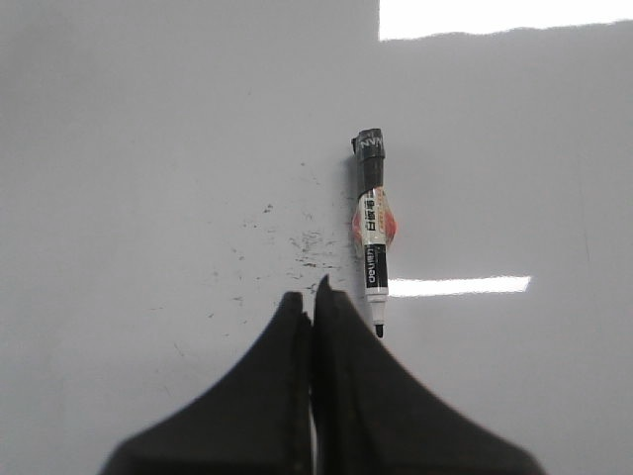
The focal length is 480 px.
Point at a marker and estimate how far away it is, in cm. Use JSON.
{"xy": [372, 223], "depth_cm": 31.5}
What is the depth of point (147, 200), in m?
0.349
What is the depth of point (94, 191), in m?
0.351
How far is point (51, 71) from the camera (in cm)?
37.2
